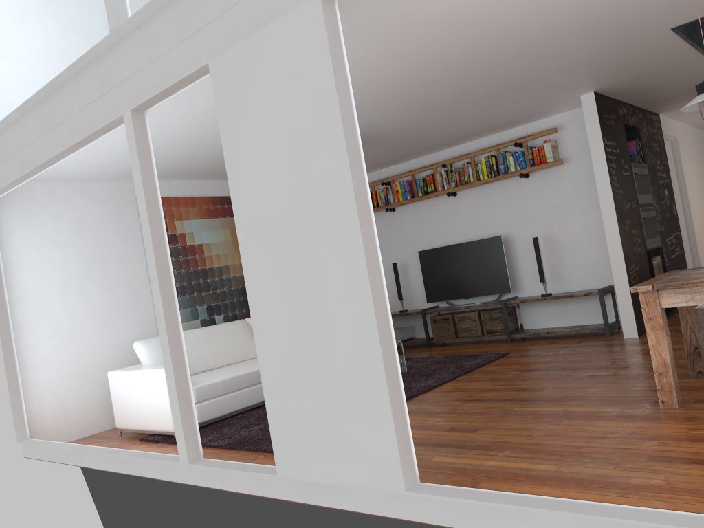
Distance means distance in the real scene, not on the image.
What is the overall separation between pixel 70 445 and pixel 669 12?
17.7 feet

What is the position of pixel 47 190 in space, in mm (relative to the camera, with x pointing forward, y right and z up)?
(5894, -2948, 715)

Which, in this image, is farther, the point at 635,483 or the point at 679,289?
the point at 679,289

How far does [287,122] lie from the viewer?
8.98 feet

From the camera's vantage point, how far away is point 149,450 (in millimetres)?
4792

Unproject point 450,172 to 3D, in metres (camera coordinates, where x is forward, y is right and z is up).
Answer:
(7.71, 1.25, 1.15)

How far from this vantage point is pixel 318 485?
2971mm

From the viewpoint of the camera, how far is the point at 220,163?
255 inches

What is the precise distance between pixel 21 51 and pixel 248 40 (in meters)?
4.20

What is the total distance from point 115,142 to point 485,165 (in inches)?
169

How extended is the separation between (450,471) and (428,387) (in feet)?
7.02

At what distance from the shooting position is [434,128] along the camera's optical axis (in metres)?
6.59

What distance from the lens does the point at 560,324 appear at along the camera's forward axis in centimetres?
715

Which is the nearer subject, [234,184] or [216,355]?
[234,184]

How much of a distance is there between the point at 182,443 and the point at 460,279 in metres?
4.89

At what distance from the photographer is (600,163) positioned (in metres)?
6.16

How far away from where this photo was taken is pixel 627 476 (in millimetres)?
2697

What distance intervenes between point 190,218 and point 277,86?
4.58 meters

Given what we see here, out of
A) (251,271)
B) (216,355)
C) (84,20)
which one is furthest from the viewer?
(84,20)

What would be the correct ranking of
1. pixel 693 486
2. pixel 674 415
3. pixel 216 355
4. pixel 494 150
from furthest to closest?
pixel 494 150 → pixel 216 355 → pixel 674 415 → pixel 693 486

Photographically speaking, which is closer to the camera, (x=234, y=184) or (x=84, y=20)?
(x=234, y=184)

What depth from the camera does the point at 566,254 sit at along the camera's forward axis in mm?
7021

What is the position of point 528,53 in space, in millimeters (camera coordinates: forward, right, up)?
(4588, 1327, 1581)
